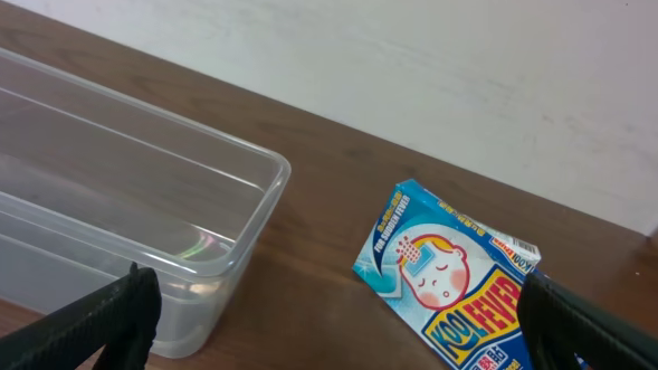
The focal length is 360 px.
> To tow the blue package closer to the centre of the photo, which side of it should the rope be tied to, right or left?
Left
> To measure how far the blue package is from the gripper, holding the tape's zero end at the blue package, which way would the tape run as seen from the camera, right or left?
Left
